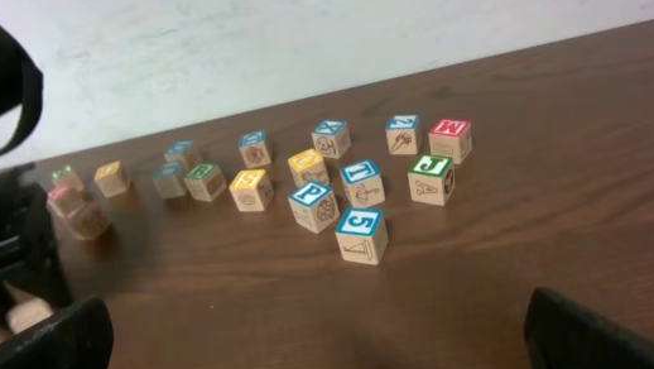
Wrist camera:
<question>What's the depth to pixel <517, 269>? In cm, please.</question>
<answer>~28.2 centimetres</answer>
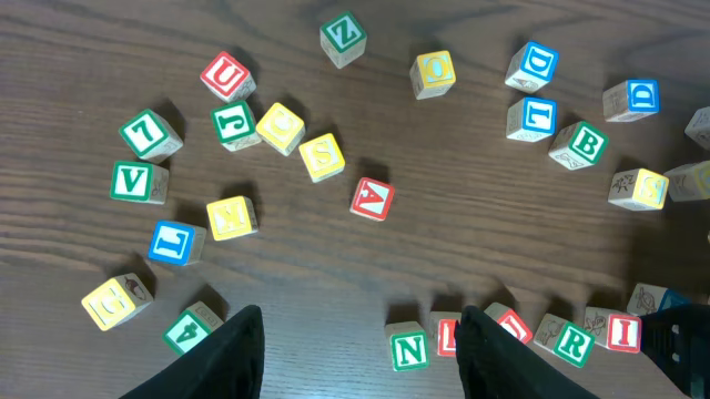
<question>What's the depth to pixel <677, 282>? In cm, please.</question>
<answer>~34.4 centimetres</answer>
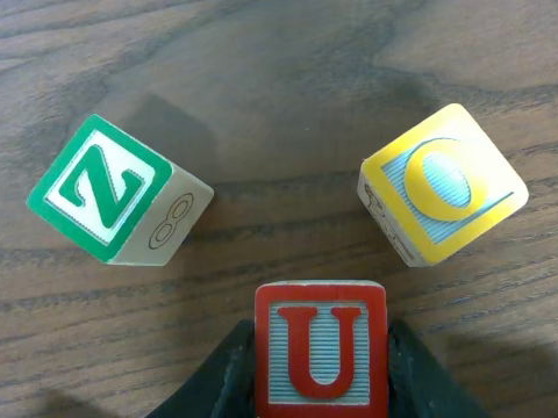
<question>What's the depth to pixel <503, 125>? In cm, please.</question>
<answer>~11.3 centimetres</answer>
